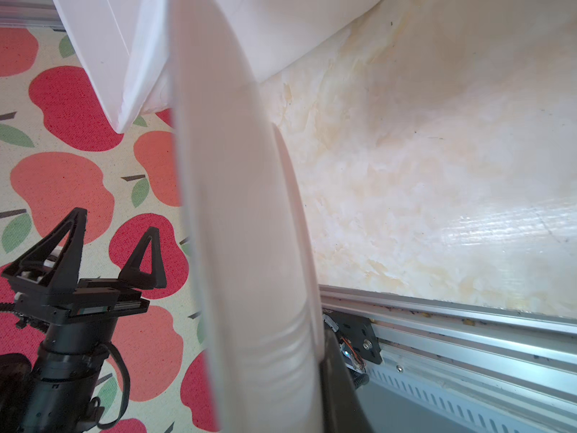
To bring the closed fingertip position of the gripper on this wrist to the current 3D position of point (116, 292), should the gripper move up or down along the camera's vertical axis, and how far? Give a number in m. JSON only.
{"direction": "down", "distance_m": 0.031}

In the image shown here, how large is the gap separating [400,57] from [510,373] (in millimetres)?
293

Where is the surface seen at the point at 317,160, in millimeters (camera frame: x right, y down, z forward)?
(40, -70, 314)

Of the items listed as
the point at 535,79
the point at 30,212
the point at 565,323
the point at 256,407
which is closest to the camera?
the point at 256,407

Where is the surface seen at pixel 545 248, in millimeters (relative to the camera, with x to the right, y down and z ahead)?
(190, 22, 163)

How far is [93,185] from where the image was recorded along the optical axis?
0.560 metres

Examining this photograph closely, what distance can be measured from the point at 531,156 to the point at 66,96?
0.795 meters

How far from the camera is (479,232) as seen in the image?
0.638 feet

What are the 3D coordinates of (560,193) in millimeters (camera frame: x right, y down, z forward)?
(183, -14, 146)

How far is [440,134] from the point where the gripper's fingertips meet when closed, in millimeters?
188

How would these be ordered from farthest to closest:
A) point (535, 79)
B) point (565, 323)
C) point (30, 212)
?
point (30, 212) > point (565, 323) > point (535, 79)

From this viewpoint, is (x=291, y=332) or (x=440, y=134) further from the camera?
(x=440, y=134)

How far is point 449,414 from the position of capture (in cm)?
30.1

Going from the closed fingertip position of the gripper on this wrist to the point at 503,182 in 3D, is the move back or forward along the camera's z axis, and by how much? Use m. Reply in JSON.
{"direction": "forward", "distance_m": 0.072}

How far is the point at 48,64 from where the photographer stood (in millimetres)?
554

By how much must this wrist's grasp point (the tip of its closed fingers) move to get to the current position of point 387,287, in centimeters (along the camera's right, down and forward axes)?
(12.0, 3.7, 20.6)

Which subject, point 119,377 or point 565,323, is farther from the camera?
point 119,377

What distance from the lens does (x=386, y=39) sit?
0.195 m

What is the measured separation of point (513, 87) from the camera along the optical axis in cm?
14.5

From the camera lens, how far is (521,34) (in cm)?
13.3

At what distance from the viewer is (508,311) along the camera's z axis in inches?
7.89

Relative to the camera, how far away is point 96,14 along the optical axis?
11.96 inches

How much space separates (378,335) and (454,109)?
0.300 meters

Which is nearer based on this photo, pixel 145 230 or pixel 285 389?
pixel 285 389

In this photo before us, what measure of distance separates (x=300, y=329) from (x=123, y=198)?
0.632m

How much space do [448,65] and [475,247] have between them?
144 millimetres

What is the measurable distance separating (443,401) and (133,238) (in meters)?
0.638
